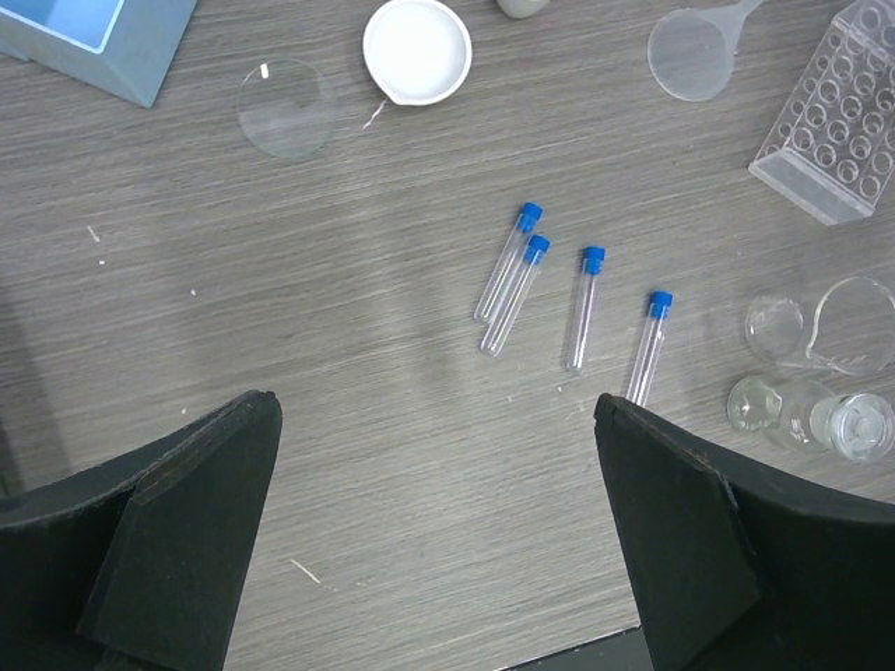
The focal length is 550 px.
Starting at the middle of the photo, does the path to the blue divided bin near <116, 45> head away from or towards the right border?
away from
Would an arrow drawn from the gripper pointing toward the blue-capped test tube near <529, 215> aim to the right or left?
right
